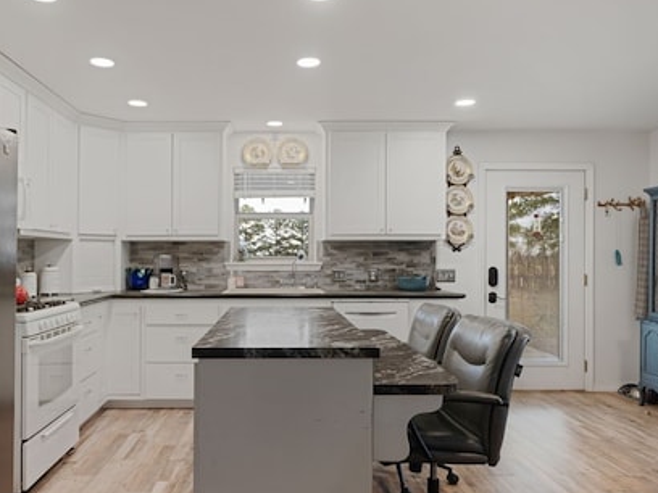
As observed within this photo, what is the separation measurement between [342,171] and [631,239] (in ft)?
9.36

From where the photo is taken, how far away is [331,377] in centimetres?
186

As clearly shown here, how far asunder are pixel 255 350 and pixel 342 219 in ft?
10.3

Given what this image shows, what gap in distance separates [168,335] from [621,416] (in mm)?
3740

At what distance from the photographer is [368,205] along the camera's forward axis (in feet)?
16.1

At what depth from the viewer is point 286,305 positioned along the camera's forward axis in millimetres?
4515

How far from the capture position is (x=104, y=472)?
302 centimetres

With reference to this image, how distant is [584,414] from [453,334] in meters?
2.67

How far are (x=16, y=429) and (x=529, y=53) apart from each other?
351 centimetres

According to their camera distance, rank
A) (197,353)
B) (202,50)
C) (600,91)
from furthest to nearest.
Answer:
(600,91) → (202,50) → (197,353)

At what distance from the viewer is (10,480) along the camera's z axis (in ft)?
6.94

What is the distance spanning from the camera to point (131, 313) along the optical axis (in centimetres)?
438

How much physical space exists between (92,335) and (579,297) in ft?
14.5

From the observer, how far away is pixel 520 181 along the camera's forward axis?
5353mm

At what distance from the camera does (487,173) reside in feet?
17.5

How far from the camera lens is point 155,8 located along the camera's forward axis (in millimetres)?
2558

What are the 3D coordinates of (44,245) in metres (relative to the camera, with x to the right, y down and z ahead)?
(-2.32, -0.01, 4.19)

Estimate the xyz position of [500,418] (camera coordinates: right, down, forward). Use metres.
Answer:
(0.66, 0.67, 2.13)

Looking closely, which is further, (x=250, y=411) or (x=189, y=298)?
(x=189, y=298)

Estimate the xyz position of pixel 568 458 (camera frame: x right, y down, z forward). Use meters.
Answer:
(1.50, 1.34, 3.51)

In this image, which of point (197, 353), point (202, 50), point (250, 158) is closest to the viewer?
point (197, 353)

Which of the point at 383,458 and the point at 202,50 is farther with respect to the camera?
the point at 202,50

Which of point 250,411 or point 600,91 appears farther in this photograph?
point 600,91
